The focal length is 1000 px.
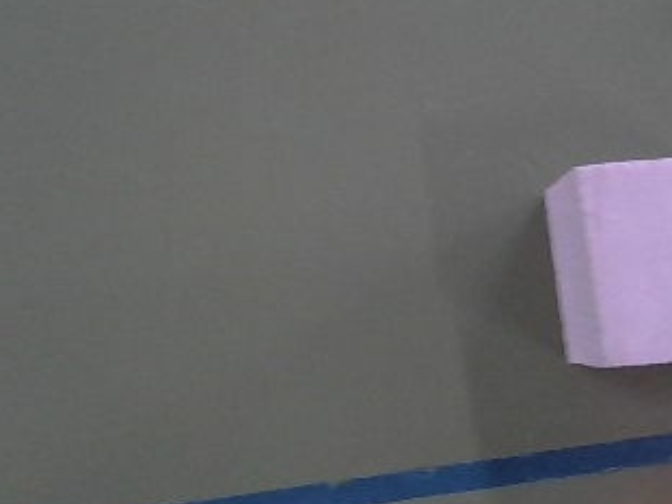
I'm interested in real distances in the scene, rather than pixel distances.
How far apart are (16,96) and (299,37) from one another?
0.104m

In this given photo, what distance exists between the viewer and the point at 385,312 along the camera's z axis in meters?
0.352

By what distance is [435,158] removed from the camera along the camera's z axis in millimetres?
357

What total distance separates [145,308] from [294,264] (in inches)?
2.14

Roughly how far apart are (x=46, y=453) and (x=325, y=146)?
0.144 meters

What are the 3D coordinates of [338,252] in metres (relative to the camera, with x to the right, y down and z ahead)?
(0.001, 0.000, 0.355)

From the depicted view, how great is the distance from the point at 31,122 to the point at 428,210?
14.6 cm

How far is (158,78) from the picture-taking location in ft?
1.188

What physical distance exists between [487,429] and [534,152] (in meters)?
0.099

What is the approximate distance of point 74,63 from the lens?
364mm

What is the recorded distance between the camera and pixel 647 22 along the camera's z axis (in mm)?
357

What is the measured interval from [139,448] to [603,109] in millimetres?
203

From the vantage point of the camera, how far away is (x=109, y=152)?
0.360m

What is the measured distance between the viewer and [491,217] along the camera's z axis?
1.161 feet

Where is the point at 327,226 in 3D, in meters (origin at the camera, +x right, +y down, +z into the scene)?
(-0.003, -0.009, 0.356)

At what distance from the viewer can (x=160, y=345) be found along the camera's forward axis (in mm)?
354

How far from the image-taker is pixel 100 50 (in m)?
0.364

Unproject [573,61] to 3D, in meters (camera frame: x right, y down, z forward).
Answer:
(0.086, -0.069, 0.358)
